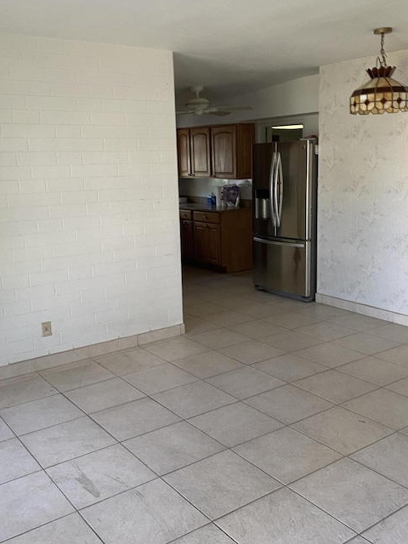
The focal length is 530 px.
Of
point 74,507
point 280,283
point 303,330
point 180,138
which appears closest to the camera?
point 74,507

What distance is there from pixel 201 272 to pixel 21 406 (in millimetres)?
4268

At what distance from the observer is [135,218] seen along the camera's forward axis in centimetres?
429

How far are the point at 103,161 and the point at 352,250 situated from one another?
2564 millimetres

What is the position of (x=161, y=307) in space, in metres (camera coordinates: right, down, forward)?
(-0.37, 0.30, 4.57)

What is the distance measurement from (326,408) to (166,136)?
8.19 ft

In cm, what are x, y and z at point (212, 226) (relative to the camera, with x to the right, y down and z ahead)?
(11, -62, 713)

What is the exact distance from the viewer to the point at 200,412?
3.21 m

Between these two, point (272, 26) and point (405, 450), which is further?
point (272, 26)

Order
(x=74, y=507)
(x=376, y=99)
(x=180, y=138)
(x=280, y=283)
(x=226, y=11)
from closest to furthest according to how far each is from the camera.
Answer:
1. (x=74, y=507)
2. (x=226, y=11)
3. (x=376, y=99)
4. (x=280, y=283)
5. (x=180, y=138)

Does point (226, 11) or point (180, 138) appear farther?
point (180, 138)

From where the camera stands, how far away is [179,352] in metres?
4.28

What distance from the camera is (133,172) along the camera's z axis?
4.22m

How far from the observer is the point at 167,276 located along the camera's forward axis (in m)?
4.55

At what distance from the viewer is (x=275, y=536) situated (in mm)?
2125

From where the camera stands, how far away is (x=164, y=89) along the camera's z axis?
4.28 meters

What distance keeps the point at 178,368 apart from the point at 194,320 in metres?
1.28

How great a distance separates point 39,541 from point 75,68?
3.08 metres

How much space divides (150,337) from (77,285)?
83 centimetres

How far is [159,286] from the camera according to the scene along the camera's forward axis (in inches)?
178

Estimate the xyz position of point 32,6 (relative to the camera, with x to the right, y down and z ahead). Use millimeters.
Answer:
(-956, -1483, 2932)

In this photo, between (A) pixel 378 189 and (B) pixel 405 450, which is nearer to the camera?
(B) pixel 405 450

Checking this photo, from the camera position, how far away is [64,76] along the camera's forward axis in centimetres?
379
